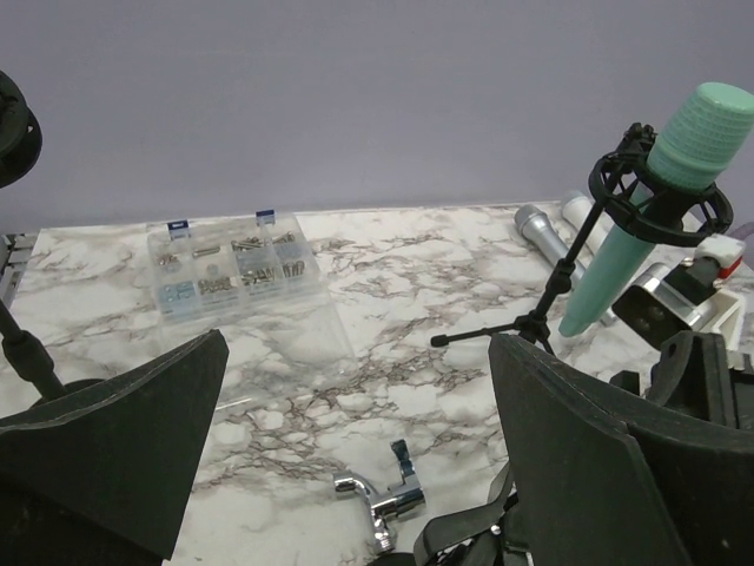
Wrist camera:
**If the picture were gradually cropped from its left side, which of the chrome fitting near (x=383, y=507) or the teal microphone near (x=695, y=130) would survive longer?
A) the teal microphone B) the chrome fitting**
A)

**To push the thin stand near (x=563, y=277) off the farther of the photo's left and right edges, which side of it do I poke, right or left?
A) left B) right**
B)

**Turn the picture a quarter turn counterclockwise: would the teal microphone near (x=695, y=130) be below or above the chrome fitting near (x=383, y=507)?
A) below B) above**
B)

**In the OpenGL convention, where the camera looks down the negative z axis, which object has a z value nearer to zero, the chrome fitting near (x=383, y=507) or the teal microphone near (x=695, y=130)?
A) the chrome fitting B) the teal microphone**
B)

